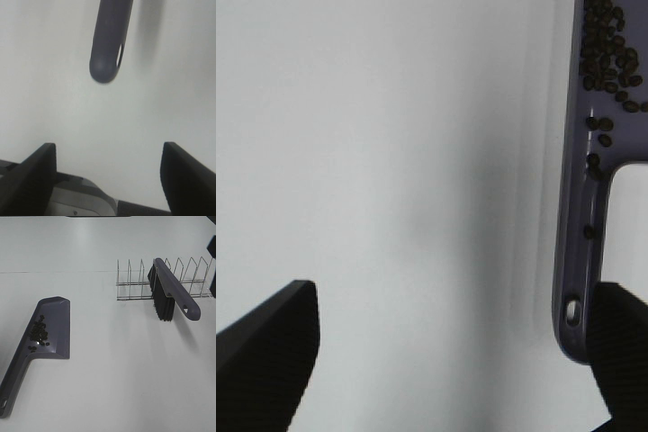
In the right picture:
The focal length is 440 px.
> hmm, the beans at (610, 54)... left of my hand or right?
Right
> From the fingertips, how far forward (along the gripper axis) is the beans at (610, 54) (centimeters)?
Around 24.0 centimeters
